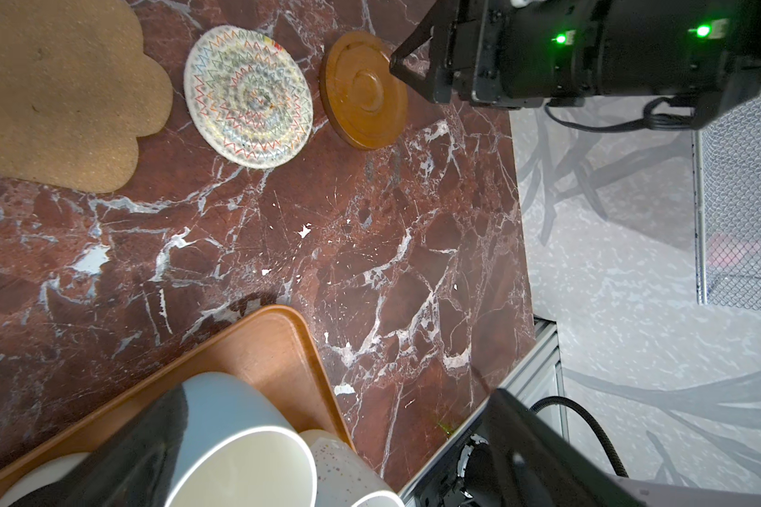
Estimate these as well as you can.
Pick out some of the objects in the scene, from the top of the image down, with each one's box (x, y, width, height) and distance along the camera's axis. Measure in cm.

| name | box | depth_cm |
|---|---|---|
| round patterned coaster | [184, 25, 129, 144] | 25.1 |
| brown wooden coaster | [319, 31, 88, 118] | 32.1 |
| speckled white mug | [300, 430, 104, 77] | 21.6 |

